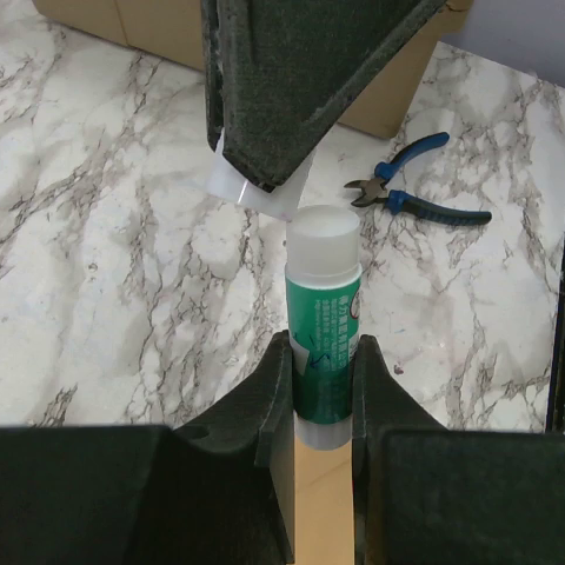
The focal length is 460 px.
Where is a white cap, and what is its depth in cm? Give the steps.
Position in the image: (321, 232)
Opposite edges: (323, 205), (323, 284)
Size in the image = 284 - 205 = 79 px
Real size ≈ 1.9 cm
Distance = focal length * real size / size in the image = 460 * 1.9 / 79 = 11.1 cm
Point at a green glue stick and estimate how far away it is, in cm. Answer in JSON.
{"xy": [321, 271], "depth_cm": 10.8}
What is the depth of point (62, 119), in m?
0.452
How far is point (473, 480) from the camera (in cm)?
3.1
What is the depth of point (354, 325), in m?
0.120
